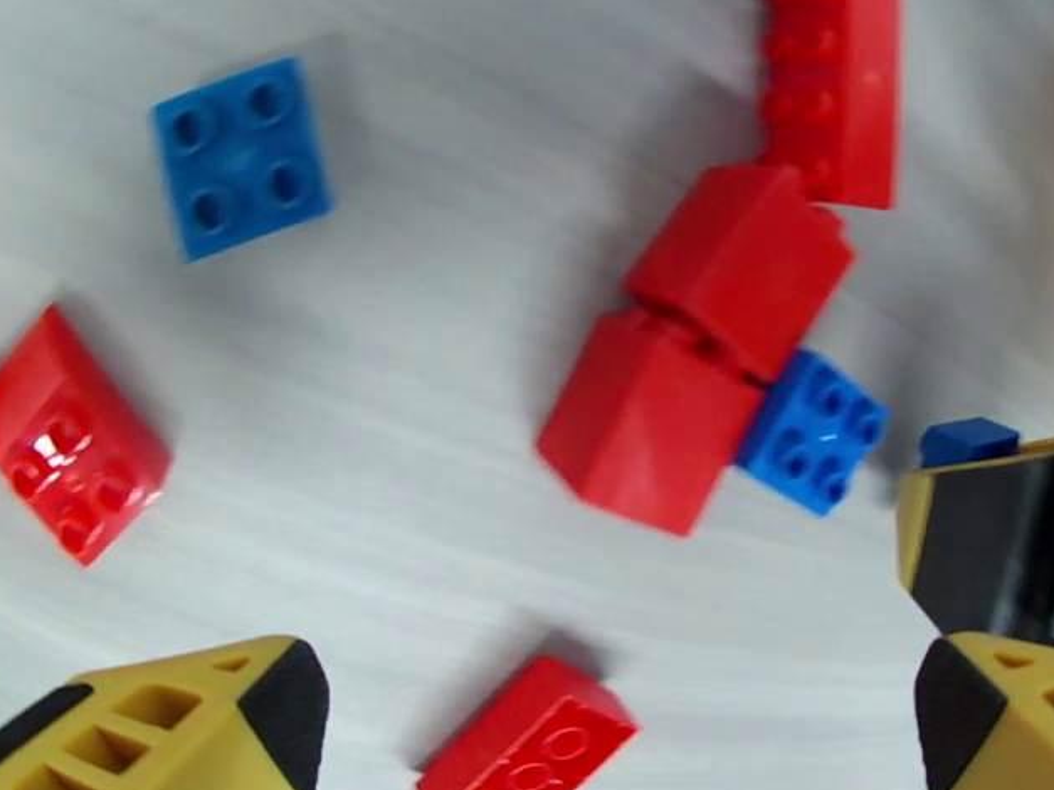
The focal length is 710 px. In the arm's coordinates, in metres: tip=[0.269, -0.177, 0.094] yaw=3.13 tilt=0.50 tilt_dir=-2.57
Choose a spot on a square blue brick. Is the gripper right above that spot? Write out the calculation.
Square blue brick: pixel (817, 426)
Going straight down, the gripper lands at: (449, 494)
Offset right in the picture ≈ 0.077 m
Offset up in the picture ≈ 0.019 m
Picture right, in the arm's axes = (cos(yaw), sin(yaw)) = (cos(3.13), sin(3.13)) = (-1.000, 0.012)
Picture up, in the arm's axes = (-sin(yaw), cos(yaw)) = (-0.012, -1.000)
Move = offset right · picture right + offset up · picture up = 0.077 · (-1.000, 0.012) + 0.019 · (-0.012, -1.000) = (-0.077, -0.018) m
Target = tip + move = (0.269, -0.177) + (-0.077, -0.018) = (0.192, -0.195) m
Length of the move = √((-0.077)² + (-0.018)²) = 0.079 m
Lined up (within 0.02 m)? 0.079 ≥ 0.02, so no
